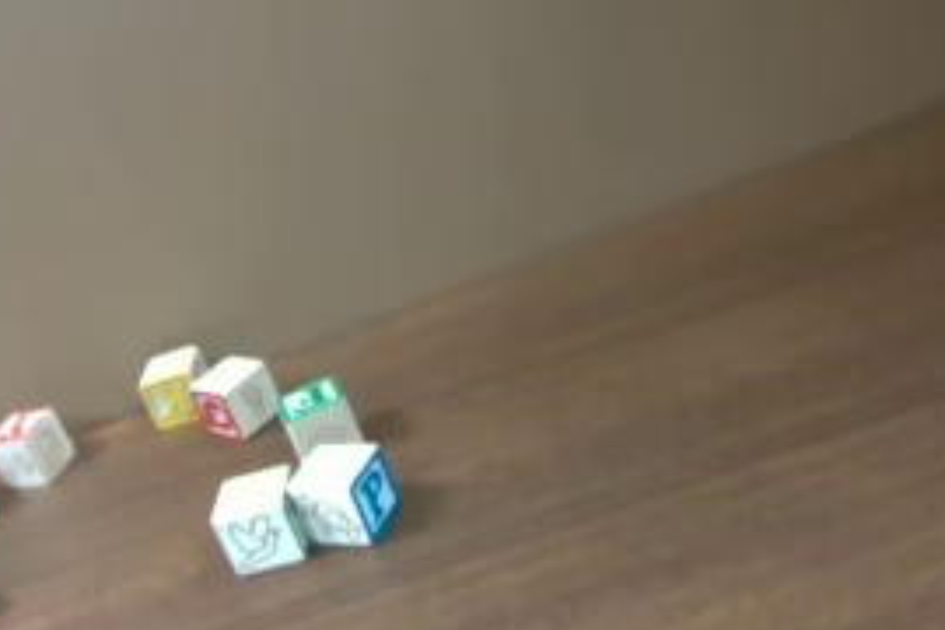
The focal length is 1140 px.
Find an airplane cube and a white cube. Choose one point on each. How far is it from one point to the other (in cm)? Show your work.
Airplane cube: at (344, 495), depth ~ 43.8 cm
White cube: at (250, 519), depth ~ 44.5 cm
Gap in the image plane ~ 3.9 cm
Depth gap = 44.5 - 43.8 = 0.7 cm
Total distance = sqrt(gap in the image plane**2 + depth gap**2) = sqrt(3.9**2 + 0.7**2) = 4.0 cm
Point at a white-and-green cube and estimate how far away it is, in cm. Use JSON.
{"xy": [313, 411], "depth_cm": 50.1}
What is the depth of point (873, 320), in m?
0.468
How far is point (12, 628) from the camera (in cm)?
48.3
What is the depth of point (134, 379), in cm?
63.9
